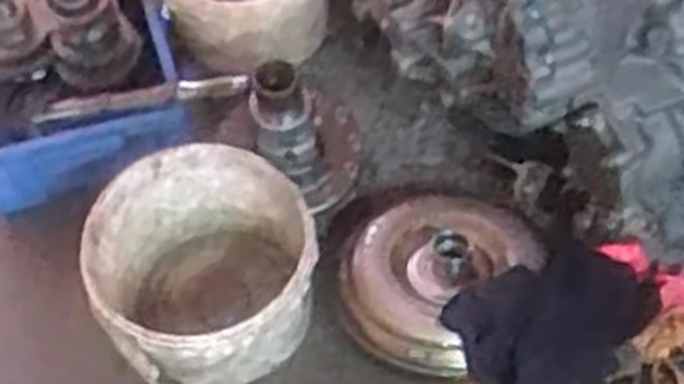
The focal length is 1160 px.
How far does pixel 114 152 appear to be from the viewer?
1.375 m

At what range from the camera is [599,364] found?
1.213m

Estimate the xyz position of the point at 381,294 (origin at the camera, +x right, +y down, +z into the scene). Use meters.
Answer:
(0.042, 0.111, 1.261)

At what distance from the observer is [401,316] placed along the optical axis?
122.8 centimetres

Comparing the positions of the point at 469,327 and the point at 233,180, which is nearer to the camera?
the point at 469,327

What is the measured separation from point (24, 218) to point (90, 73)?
0.604 ft

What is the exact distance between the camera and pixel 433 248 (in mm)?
1279

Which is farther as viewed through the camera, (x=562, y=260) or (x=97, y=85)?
(x=97, y=85)

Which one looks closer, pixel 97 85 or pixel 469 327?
pixel 469 327

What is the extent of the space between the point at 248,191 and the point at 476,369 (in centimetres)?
33.8

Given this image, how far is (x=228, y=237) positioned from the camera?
138.7 centimetres

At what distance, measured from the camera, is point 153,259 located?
138.8 cm

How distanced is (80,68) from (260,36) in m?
0.210

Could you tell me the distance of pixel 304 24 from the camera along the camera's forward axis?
4.660ft

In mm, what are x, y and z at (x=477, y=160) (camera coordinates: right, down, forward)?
(162, -38, 1385)

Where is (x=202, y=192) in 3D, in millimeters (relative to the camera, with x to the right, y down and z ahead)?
(-156, 2, 1352)

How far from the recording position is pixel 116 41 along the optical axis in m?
1.406

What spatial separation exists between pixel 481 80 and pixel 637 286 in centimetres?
29.3

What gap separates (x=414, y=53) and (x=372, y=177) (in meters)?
0.266

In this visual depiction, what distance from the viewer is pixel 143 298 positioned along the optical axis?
4.406ft

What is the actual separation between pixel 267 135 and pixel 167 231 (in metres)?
0.175
